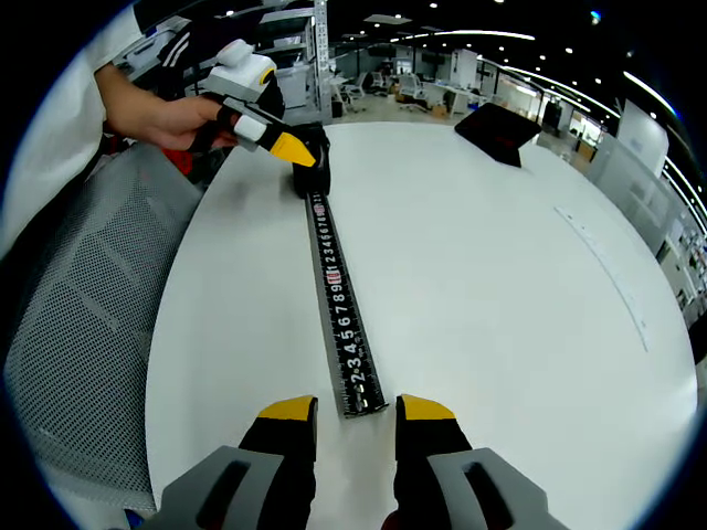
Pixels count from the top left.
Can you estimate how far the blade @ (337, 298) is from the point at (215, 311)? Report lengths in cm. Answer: roughly 10.5 centimetres
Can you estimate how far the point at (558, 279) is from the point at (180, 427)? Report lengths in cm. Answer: roughly 36.9 centimetres
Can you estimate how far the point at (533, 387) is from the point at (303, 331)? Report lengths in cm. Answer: roughly 18.0 centimetres
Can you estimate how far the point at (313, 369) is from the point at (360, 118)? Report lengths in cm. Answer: roughly 365.6 centimetres
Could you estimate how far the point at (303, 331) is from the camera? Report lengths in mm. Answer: roughly 163 millimetres
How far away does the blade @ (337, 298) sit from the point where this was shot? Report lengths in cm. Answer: roughly 17.2 centimetres
